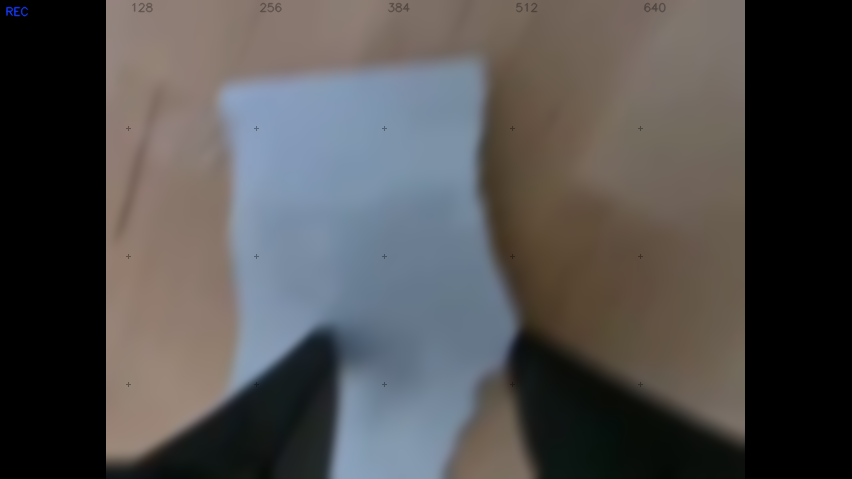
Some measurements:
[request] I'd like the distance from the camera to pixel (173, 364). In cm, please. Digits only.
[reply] 11.3
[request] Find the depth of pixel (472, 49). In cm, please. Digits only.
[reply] 9.6
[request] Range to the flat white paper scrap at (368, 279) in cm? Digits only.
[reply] 10.6
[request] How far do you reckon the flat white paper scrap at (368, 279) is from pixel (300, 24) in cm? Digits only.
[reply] 4.9
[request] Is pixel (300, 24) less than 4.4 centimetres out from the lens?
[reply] No
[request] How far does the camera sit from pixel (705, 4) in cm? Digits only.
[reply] 9.3
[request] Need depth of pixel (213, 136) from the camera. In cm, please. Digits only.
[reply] 10.2
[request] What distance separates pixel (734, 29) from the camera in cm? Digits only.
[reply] 9.3
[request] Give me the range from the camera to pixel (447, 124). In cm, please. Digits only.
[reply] 9.9
